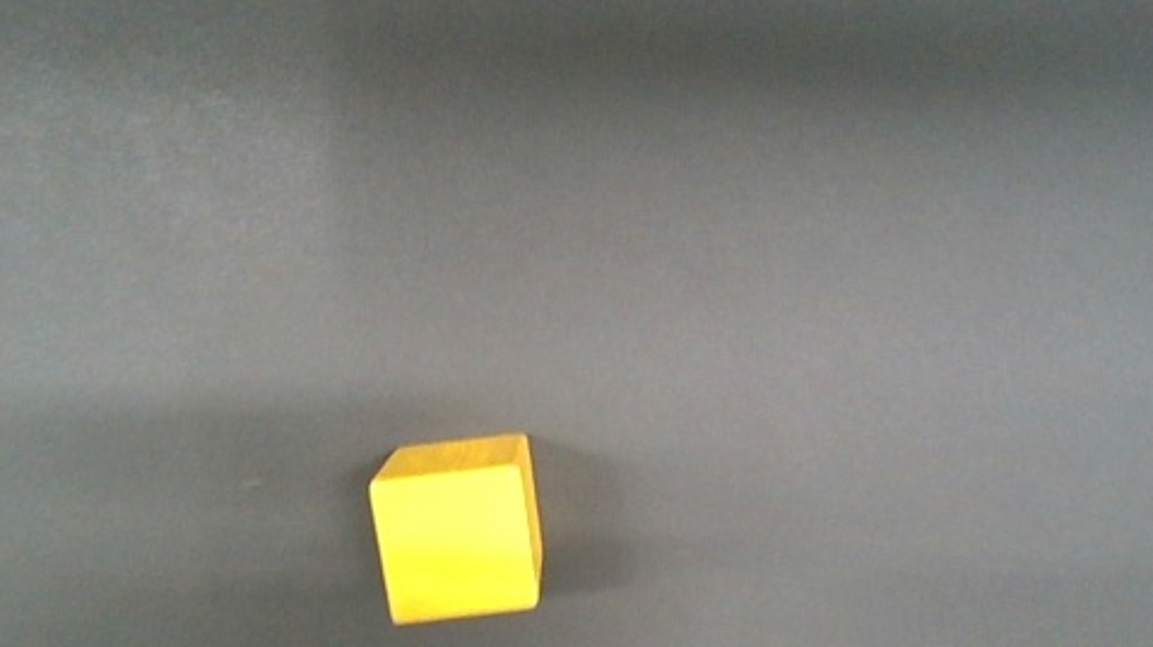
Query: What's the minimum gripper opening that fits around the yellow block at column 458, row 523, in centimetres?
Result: about 5.2 cm
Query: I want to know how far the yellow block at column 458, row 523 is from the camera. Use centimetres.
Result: about 30.2 cm
